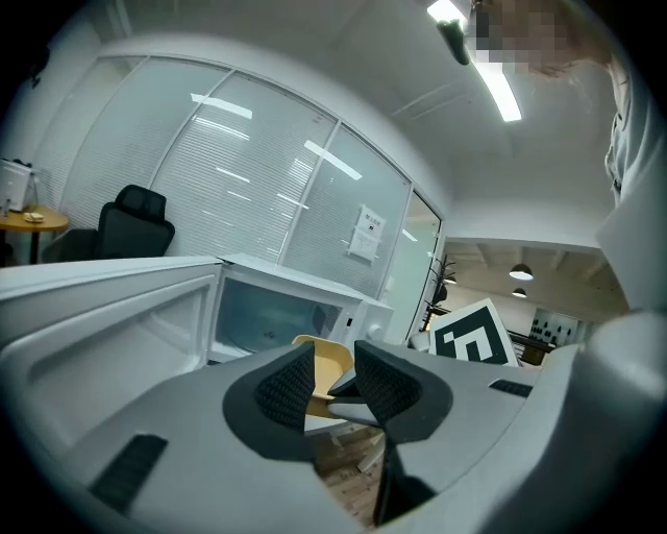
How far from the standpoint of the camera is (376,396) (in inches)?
3.21

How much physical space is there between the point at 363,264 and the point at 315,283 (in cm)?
110.0

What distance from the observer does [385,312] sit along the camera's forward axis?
392mm

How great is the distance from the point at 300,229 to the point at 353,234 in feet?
1.559

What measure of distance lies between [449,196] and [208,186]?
306.7 centimetres

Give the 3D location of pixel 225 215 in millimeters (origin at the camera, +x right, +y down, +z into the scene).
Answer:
(-716, -334, 889)

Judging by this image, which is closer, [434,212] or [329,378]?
[329,378]

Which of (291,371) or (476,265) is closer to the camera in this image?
(291,371)

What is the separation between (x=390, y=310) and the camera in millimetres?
398

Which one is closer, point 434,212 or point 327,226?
point 327,226

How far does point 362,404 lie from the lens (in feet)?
0.423

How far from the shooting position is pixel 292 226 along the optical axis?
3.638 ft

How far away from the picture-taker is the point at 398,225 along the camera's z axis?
5.314ft

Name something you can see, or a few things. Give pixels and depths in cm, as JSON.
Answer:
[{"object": "container", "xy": [331, 365], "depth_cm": 26.5}]

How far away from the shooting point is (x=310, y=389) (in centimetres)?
9.5

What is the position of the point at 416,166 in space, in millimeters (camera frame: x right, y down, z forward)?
(1038, -1268, 1667)

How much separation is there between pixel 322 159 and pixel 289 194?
0.428m

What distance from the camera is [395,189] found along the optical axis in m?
1.547
